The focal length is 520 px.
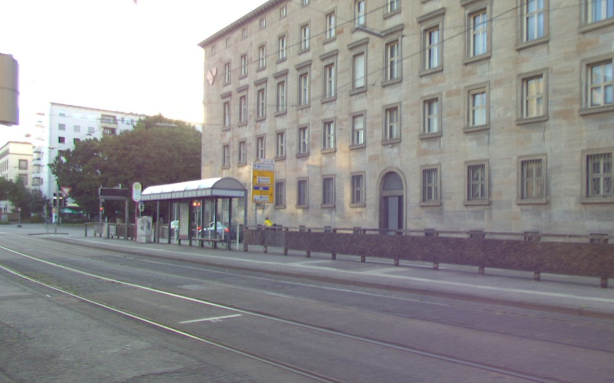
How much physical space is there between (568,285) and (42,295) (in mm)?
10759

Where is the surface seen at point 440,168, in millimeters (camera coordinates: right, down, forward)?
(8014, -1338, 30497)

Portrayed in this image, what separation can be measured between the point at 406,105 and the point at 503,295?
24812 millimetres

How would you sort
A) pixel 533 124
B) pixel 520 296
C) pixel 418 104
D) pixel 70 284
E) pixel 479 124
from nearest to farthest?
pixel 520 296
pixel 70 284
pixel 533 124
pixel 479 124
pixel 418 104

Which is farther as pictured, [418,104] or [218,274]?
[418,104]

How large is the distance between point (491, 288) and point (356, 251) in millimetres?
6179

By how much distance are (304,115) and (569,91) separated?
22032 mm

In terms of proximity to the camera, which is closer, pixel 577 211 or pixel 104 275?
pixel 104 275

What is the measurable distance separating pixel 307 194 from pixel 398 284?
30496mm

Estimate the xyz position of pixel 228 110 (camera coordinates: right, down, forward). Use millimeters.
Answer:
(-8069, -8078, 54124)

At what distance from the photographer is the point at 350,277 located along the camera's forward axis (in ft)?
41.0

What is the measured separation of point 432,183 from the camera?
3117 centimetres

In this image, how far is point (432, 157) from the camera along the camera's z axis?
3112 centimetres

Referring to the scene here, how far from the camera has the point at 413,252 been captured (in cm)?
1405

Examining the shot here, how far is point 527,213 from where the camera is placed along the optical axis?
25.8m

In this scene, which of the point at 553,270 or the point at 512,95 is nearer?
the point at 553,270

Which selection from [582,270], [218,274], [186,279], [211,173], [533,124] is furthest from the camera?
[211,173]

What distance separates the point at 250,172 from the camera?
42197 mm

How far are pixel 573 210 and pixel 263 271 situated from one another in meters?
16.9

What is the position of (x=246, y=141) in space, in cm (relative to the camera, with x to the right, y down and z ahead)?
(-572, -458, 4971)

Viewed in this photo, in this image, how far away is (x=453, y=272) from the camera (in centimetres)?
1340

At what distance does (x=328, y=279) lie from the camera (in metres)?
12.3

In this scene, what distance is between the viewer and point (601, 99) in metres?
23.4
